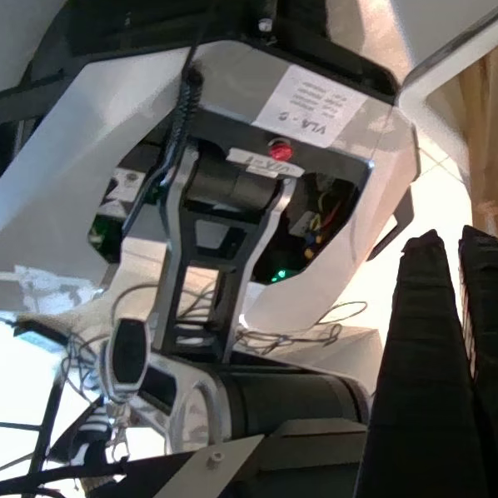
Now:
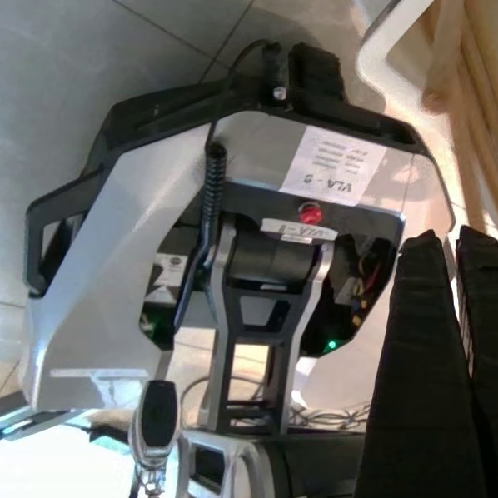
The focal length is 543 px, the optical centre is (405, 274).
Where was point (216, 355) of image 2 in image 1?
[167, 274]
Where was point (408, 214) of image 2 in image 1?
[377, 162]
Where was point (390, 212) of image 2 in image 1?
[360, 158]
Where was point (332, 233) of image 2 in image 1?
[299, 171]
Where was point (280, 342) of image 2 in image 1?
[232, 269]
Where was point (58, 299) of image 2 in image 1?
[2, 201]
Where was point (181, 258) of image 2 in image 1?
[138, 174]
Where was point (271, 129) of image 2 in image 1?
[252, 63]
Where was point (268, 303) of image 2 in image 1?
[223, 228]
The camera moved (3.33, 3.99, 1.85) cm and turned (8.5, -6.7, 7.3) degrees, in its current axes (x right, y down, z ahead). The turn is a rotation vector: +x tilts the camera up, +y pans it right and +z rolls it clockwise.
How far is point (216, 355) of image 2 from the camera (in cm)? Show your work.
In image 1: (167, 274)
Lens distortion: small
Corrected for the turn = (167, 274) rotated by (-8.5, 6.7, -7.3) degrees = (243, 379)
Shift in x = 243 - 216 = 27 px
Pixels from centre = 243 - 405 = -162 px
Depth = (focal length * move right - pixels from centre * move ahead) / shift = (543 * 3.33 - (-162) * 1.85) / 27 = (1808.19 - (-299.7)) / 27 = 2107.89 / 27 = 78.1 cm
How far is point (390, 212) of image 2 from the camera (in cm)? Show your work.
In image 1: (360, 158)
Lens distortion: small
Corrected for the turn = (360, 158) rotated by (-8.5, 6.7, -7.3) degrees = (415, 243)
Shift in y = 243 - 212 = 31 px
Pixels from centre = 243 - 274 = -31 px
Depth = (focal length * move down - pixels from centre * move ahead) / shift = (543 * 3.99 - (-31) * 1.85) / 31 = (2166.57 - (-57.35)) / 31 = 2223.92 / 31 = 71.7 cm
